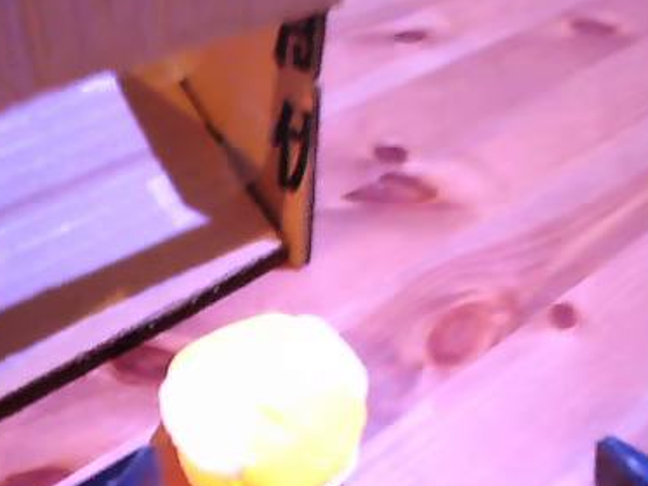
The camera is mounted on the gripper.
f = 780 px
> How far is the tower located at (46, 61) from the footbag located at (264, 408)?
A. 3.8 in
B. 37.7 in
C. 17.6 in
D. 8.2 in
A
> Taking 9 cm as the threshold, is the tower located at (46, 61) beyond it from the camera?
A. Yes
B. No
A
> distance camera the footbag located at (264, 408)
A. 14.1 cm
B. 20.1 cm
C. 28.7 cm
B
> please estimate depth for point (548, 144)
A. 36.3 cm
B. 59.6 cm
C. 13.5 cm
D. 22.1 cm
A
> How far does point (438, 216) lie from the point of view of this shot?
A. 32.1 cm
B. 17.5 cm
A
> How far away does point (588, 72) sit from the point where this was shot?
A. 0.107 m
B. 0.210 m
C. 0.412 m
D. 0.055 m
C
